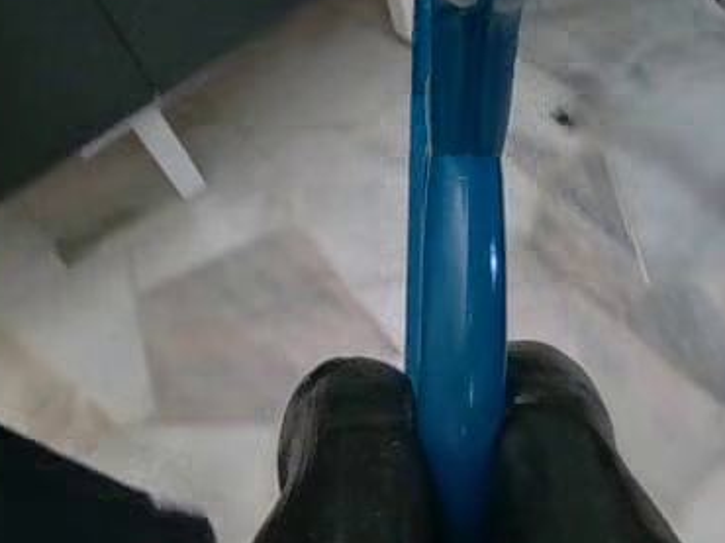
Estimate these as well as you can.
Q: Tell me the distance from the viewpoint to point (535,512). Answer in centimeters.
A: The depth is 6.3 centimeters.
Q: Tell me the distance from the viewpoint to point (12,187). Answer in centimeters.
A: The depth is 86.5 centimeters.
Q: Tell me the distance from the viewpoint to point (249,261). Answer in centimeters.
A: The depth is 99.8 centimeters.
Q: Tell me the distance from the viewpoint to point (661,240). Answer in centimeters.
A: The depth is 88.3 centimeters.
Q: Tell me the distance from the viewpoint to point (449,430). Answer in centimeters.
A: The depth is 7.7 centimeters.
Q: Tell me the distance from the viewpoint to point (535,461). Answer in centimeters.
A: The depth is 6.9 centimeters.
